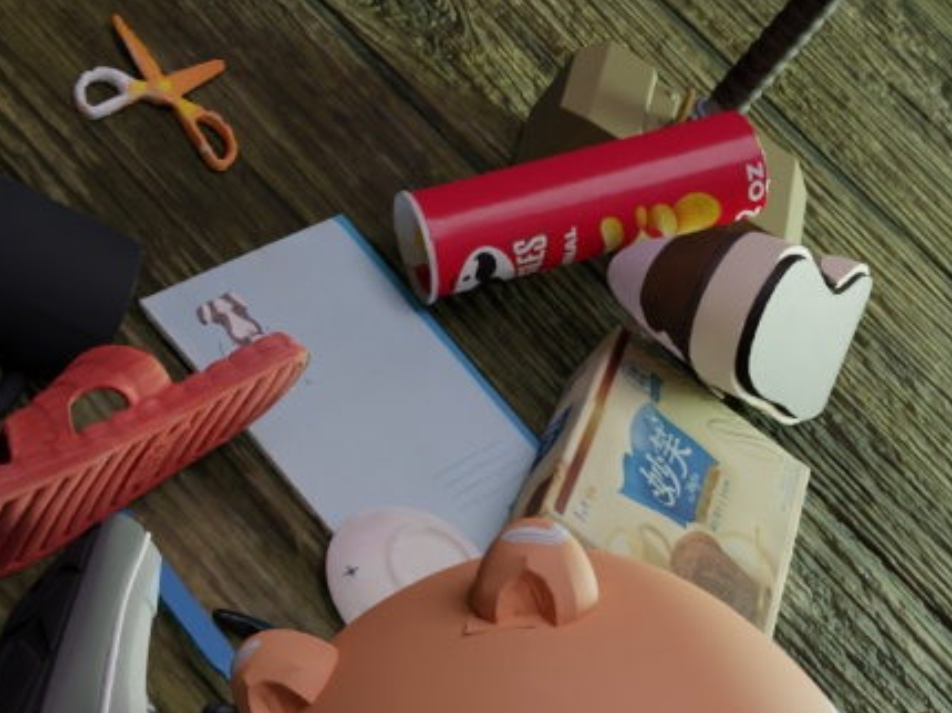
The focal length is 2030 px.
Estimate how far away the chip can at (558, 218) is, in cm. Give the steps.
Opposite edges: (398, 254), (767, 162)
Real span across the view ≈ 23.3 cm
Span in pixels = √((767 - 398)² + (254 - 162)²) = 380 px
Depth = focal length · real span / span in pixels = 2030 · 23.3 / 380 = 124.5 cm
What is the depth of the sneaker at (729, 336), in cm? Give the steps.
Opposite edges: (613, 256), (848, 352)
Real span across the view ≈ 16.0 cm
Span in pixels = √((848 - 613)² + (352 - 256)²) = 254 px
Depth = focal length · real span / span in pixels = 2030 · 16.0 / 254 = 127.9 cm
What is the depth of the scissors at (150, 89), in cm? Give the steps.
Opposite edges: (75, 80), (239, 151)
Real span across the view ≈ 10.8 cm
Span in pixels = √((239 - 75)² + (151 - 80)²) = 179 px
Depth = focal length · real span / span in pixels = 2030 · 10.8 / 179 = 122.5 cm
